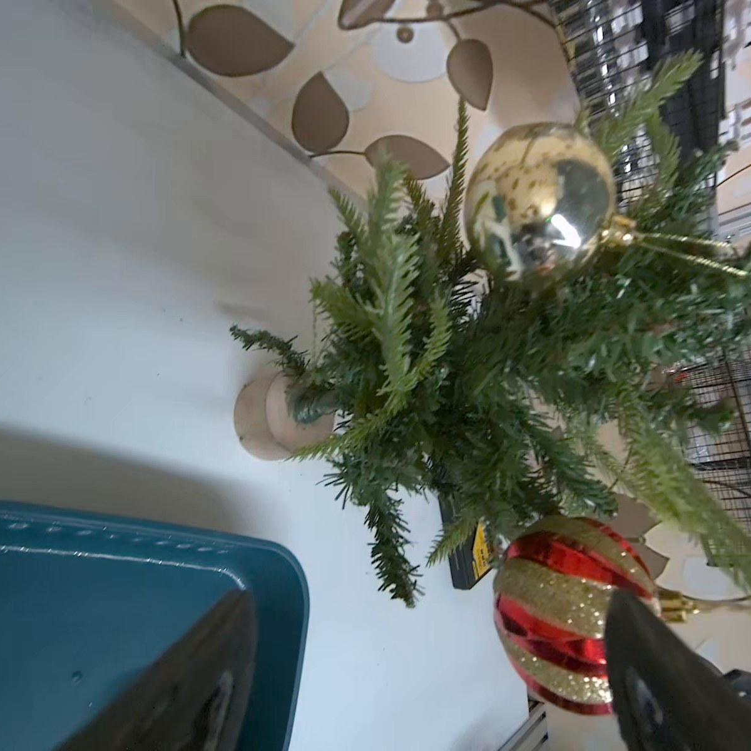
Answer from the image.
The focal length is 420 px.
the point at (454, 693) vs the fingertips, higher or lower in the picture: lower
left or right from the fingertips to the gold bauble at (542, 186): right
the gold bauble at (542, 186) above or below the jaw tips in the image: above
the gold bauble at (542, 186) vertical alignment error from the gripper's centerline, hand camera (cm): 7.7 up
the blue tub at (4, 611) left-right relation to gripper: left
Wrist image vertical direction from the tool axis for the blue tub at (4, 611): down
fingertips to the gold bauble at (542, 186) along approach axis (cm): 9.7
